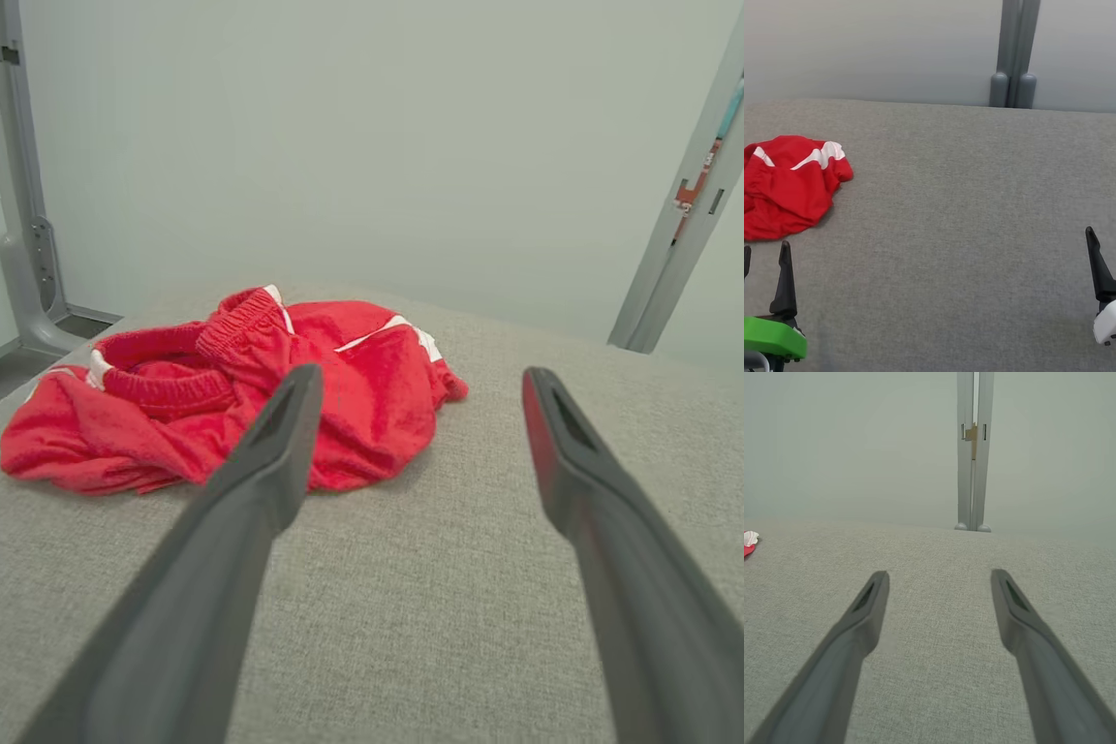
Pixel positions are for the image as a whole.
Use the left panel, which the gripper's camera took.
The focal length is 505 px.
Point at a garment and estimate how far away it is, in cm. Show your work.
Position in the image: (209, 404)
Endpoints: (32, 393), (467, 385)
Span in the image = √((467 - 32)² + (393 - 385)²) = 435 px
Real span ≈ 25.4 cm
Distance from the camera = focal length × real span / span in the image = 505 × 25.4 / 435 = 29.5 cm
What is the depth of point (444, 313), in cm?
48.4
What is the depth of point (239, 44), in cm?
68.1
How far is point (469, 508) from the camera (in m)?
0.266
